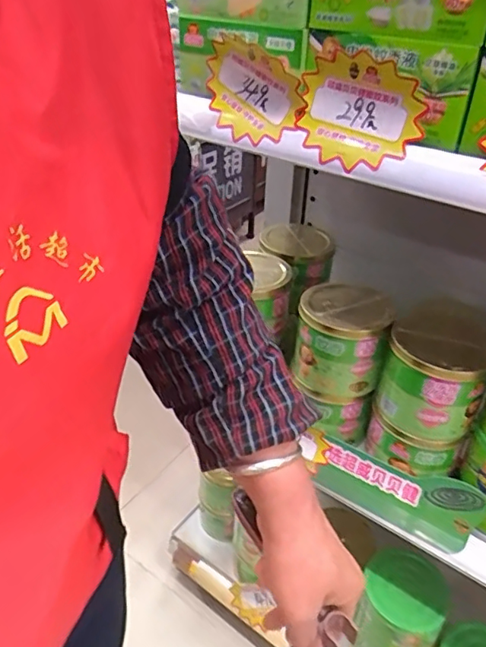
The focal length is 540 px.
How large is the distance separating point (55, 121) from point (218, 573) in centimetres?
110.4

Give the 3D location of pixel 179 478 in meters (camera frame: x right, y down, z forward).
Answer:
(-0.167, 0.406, 1.426)

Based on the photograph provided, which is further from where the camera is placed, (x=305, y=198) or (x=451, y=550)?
(x=305, y=198)

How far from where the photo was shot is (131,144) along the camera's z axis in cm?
22.3

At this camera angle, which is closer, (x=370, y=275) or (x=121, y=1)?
(x=121, y=1)

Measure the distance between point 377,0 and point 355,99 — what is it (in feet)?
0.313

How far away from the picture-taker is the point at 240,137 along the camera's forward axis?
2.109ft

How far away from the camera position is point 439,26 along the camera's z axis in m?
0.503

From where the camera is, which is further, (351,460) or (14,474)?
(351,460)

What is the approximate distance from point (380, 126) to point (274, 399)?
0.334 m

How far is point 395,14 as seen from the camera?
1.702 ft

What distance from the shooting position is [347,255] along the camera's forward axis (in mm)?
1128

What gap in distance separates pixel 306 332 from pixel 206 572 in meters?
0.646

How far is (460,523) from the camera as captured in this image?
737 mm

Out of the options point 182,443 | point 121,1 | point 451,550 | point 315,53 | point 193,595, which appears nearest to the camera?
point 121,1

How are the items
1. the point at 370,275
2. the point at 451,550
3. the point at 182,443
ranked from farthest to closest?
1. the point at 182,443
2. the point at 370,275
3. the point at 451,550

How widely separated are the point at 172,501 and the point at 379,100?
113.9 cm

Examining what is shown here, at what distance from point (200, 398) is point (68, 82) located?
0.826 ft

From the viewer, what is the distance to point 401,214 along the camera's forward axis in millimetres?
1003

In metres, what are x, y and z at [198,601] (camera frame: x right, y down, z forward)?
(-0.099, 0.615, 1.222)

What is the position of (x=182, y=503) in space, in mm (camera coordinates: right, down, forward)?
(-156, 461, 1398)

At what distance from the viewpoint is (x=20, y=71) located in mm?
177

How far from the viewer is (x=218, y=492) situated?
1.093m
